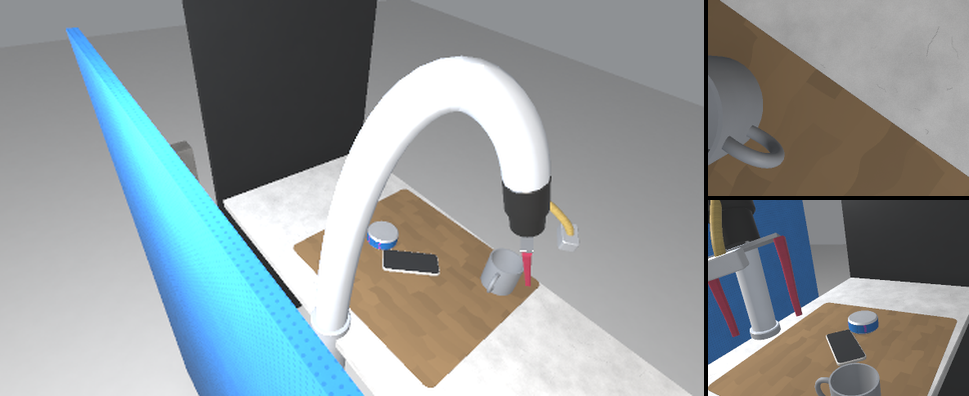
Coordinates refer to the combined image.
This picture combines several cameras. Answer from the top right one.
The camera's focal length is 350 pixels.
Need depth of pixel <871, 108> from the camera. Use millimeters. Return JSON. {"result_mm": 291}
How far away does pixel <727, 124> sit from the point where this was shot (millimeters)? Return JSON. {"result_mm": 227}
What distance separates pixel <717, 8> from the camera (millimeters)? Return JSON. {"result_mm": 296}
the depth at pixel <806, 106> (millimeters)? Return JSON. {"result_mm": 296}
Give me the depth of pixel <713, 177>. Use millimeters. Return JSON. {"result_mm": 309}
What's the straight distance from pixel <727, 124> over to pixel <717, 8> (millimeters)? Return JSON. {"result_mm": 122}
